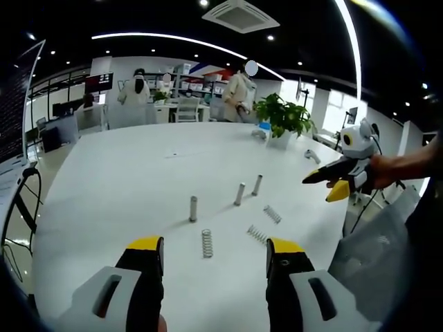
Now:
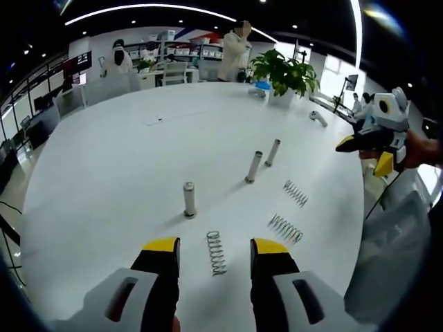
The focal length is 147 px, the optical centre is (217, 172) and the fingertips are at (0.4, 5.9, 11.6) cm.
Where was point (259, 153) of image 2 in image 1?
[242, 185]
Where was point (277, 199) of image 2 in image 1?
[257, 217]
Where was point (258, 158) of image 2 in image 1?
[242, 188]
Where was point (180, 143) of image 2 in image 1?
[189, 174]
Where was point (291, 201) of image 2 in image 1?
[268, 220]
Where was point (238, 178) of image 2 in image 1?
[229, 201]
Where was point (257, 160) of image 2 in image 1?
[241, 190]
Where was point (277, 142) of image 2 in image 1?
[260, 177]
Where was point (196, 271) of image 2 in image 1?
[192, 254]
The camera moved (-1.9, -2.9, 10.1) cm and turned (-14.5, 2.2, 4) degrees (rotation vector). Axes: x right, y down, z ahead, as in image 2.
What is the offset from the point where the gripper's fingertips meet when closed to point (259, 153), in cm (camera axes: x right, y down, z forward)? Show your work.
In image 1: (242, 185)
Lens distortion: small
Without the rotation = (242, 185) rotated by (14.5, -2.2, -4) degrees = (236, 146)
Disparity in x = 236 - 259 = -23 px
Pixels from centre = 236 - 217 = 19 px
Depth = (focal length × move right - pixels from centre × move ahead) / disparity = (147 × (-1.9) - 19 × 10.1) / (-23) = (-279.3 - 191.9) / (-23) = -471.2 / (-23) = 20.5 cm
Right of the camera ≈ 6.0 cm
Down from the camera ≈ -2.7 cm
From the fingertips = (right, down, depth) - fingertips = (6.0, -2.7, 20.5) - (0.4, 5.9, 11.6) = (5.6, -8.6, 8.9) cm
Would the fingertips close on that exact spot? no
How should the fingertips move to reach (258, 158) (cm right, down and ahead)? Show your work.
In image 1: (242, 188)
Lens distortion: small
Without the rotation = (242, 188) rotated by (14.5, -2.2, -4) degrees = (236, 149)
Disparity in x = 236 - 258 = -22 px
Pixels from centre = 236 - 217 = 19 px
Depth = (focal length × move right - pixels from centre × move ahead) / disparity = (147 × (-1.9) - 19 × 10.1) / (-22) = (-279.3 - 191.9) / (-22) = -471.2 / (-22) = 21.4 cm
Right of the camera ≈ 6.2 cm
Down from the camera ≈ -2.2 cm
From the fingertips = (right, down, depth) - fingertips = (6.2, -2.2, 21.4) - (0.4, 5.9, 11.6) = (5.8, -8.1, 9.8) cm
Would the fingertips close on that exact spot? no
